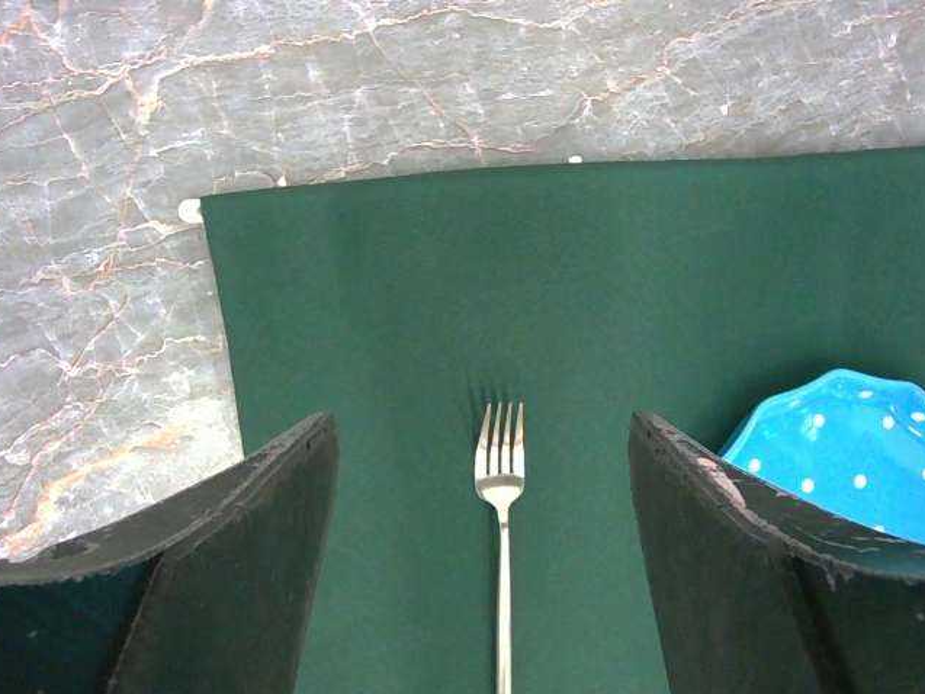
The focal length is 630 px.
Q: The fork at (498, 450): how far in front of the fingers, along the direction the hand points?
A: 9.0 cm
